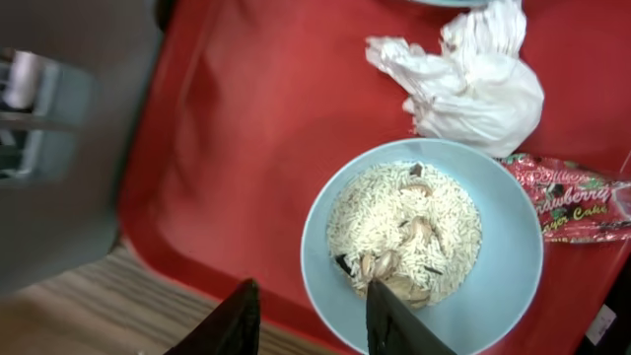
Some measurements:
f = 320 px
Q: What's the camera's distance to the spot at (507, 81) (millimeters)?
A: Around 162 mm.
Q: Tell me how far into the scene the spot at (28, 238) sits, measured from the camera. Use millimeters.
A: Around 158 mm.
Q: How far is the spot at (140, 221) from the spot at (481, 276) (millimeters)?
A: Around 217 mm.
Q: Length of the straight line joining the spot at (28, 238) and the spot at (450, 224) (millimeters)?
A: Around 226 mm.
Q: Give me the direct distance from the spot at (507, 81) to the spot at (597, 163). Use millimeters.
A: Around 90 mm.
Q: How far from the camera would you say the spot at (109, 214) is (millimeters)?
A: Around 209 mm.
